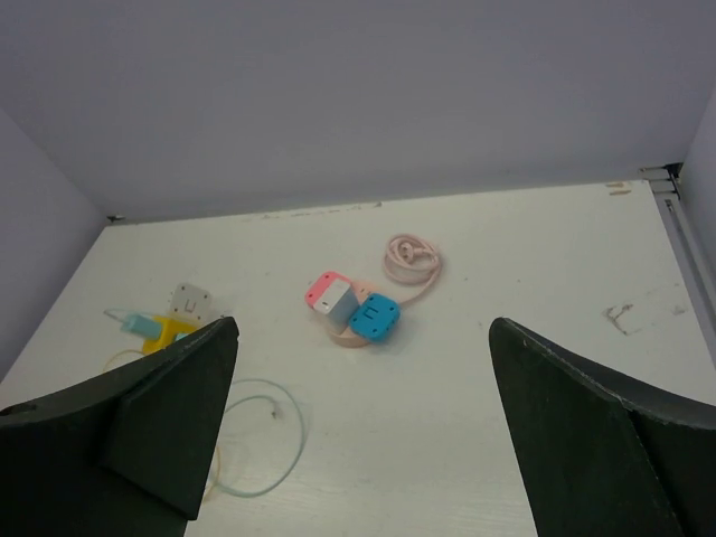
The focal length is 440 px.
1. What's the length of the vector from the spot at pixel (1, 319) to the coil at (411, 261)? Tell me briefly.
Around 77.3 cm, point to point.
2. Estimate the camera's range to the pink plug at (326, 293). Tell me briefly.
About 60.3 cm from the camera.
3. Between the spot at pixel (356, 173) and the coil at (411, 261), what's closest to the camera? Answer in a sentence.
It's the coil at (411, 261).
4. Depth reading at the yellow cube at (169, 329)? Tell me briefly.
Estimated at 64.5 cm.
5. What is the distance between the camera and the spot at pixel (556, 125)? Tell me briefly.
Somewhere near 68.5 cm.
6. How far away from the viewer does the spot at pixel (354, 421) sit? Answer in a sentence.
Its depth is about 57.1 cm.
